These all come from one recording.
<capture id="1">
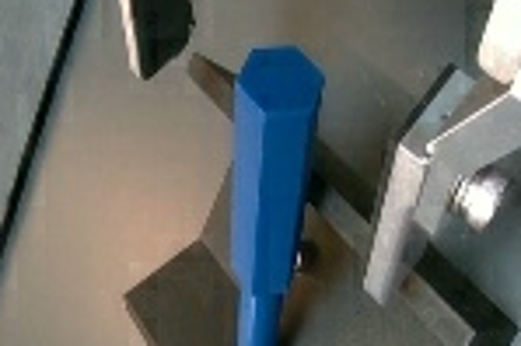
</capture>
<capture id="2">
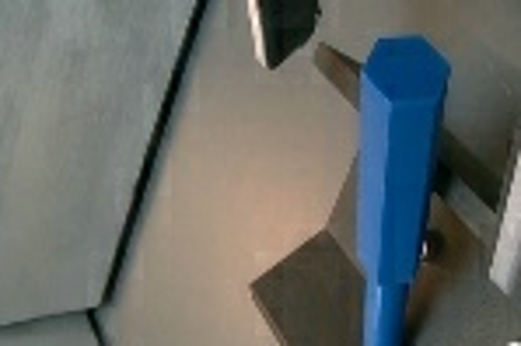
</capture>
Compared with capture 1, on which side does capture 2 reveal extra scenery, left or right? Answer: Left.
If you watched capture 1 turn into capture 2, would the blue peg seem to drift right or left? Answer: Right.
